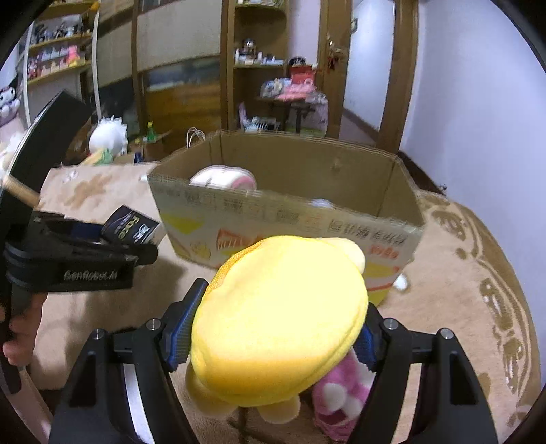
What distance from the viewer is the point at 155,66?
36.82 inches

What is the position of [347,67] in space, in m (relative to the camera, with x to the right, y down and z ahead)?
(0.638, -1.364, 1.337)

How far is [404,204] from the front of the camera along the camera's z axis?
17.5 centimetres

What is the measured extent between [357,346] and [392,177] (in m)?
0.218

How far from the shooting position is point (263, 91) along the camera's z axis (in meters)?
1.131

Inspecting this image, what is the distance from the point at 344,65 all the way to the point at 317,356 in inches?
78.40

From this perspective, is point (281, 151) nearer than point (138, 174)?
Yes

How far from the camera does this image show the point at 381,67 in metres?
1.297

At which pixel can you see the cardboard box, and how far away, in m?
[402,177], 0.191 m

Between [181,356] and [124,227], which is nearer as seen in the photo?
[181,356]

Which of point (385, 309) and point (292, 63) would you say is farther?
point (292, 63)

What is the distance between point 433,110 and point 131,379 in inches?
83.12

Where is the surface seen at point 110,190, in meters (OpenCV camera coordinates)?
(-0.366, -0.081, 0.366)

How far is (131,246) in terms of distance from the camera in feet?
0.443

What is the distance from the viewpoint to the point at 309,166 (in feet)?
0.869

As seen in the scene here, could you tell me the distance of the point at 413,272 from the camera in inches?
8.52

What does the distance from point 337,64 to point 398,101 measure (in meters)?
0.665

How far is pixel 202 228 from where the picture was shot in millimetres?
189
